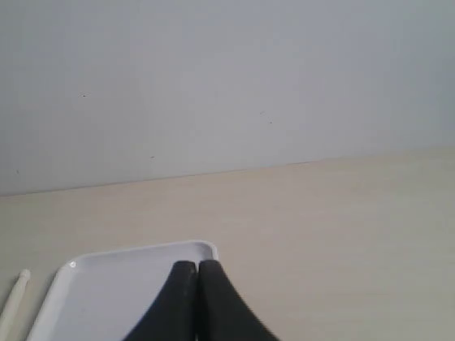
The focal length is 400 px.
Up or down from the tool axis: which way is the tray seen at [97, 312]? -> Down.
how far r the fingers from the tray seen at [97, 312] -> 33 cm.
